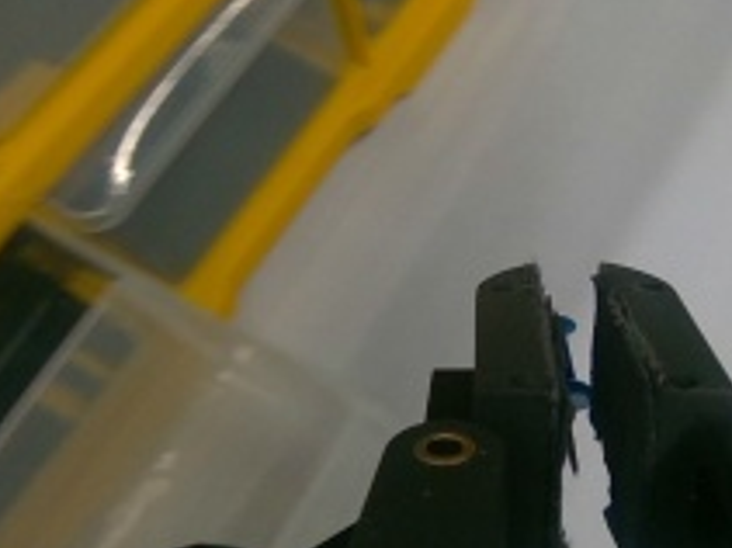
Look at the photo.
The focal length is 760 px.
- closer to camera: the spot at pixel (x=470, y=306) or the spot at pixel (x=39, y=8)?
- The spot at pixel (x=39, y=8)
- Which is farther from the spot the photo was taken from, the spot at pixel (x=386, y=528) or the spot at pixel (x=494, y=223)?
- The spot at pixel (x=494, y=223)
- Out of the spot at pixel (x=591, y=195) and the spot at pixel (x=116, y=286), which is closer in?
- The spot at pixel (x=116, y=286)
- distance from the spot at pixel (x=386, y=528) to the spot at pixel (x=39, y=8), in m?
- ~0.160 m
